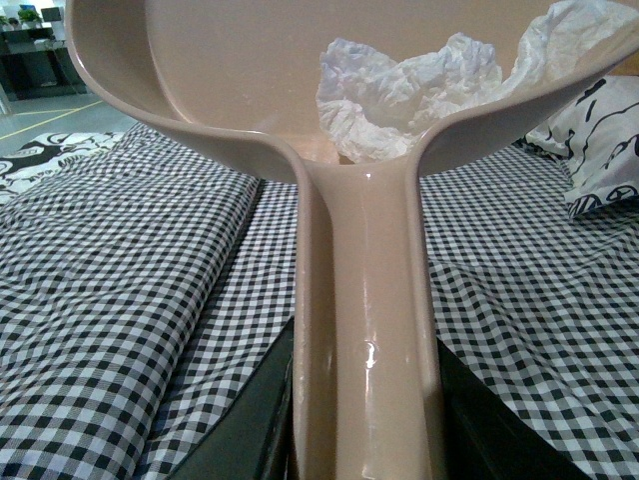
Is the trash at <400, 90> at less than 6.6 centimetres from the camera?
no

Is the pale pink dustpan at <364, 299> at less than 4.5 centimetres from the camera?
no

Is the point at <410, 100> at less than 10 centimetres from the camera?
no

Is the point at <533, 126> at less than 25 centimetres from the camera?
yes

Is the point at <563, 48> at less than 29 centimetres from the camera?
yes

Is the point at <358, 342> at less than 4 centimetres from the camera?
no

